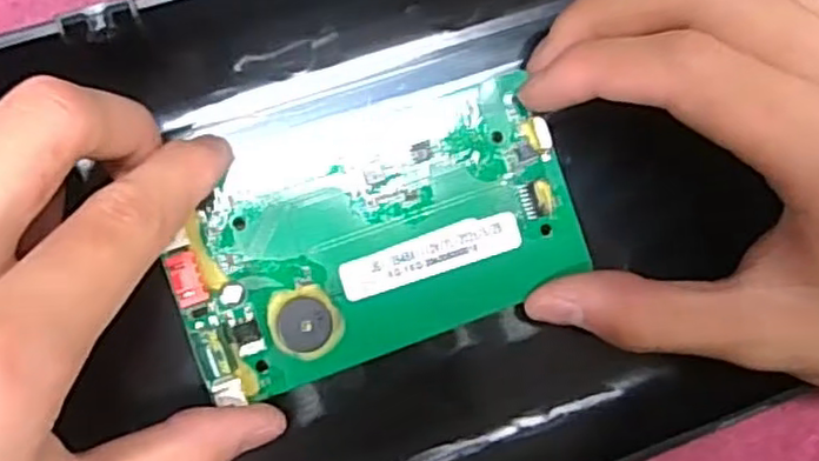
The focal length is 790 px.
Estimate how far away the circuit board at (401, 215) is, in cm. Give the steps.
Opposite edges: (173, 295), (560, 166)
Actual size ≈ 10.6 cm
Size in the image = √((560 − 173)² + (295 − 166)²) = 408 px
Distance from the camera = focal length × actual size / size in the image = 790 × 10.6 / 408 = 20.5 cm
